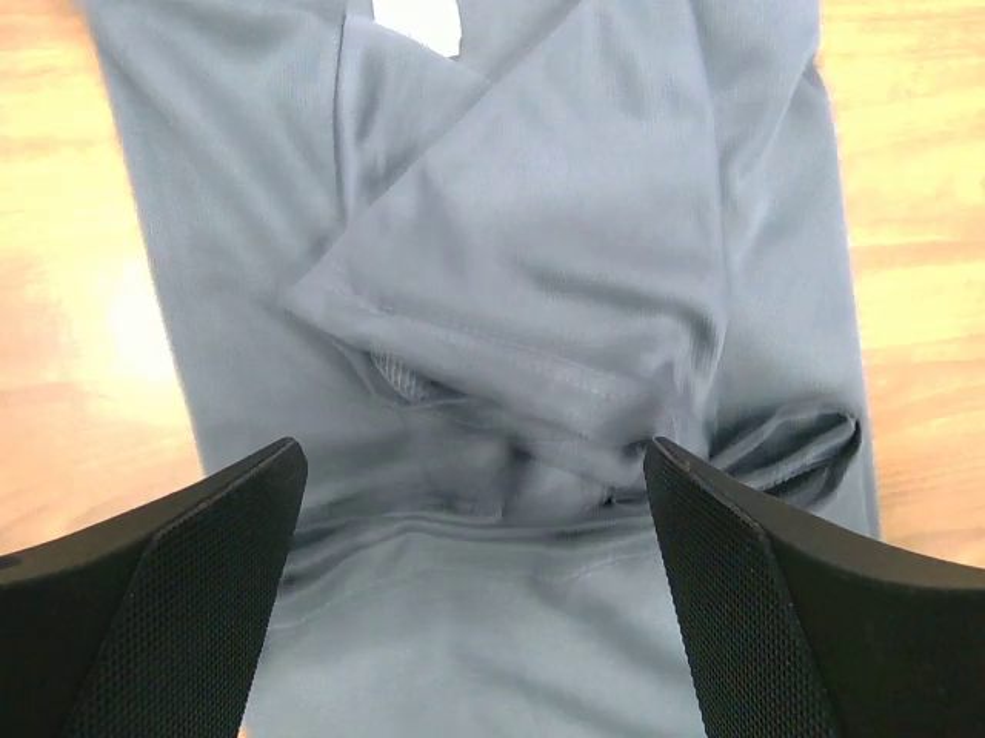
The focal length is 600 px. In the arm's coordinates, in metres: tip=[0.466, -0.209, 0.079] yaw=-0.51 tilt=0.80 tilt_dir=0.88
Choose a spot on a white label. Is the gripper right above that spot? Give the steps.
White label: at (442, 23)
Going straight down, the gripper lands at: (447, 417)
Gap right in the picture ≈ -0.001 m
Gap up in the picture ≈ 0.125 m
Picture right, in the arm's axes = (cos(yaw), sin(yaw)) = (cos(-0.51), sin(-0.51)) = (0.873, -0.488)
Picture up, in the arm's axes = (-sin(yaw), cos(yaw)) = (0.488, 0.873)
Move = gap right · picture right + gap up · picture up = -0.001 · (0.873, -0.488) + 0.125 · (0.488, 0.873) = (0.060, 0.110) m
Goal = tip + move = (0.466, -0.209) + (0.060, 0.110) = (0.526, -0.099) m
Distance to move = √(0.060² + 0.110²) = 0.125 m
Lined up (within 0.02 m)? 0.125 ≥ 0.02, so no
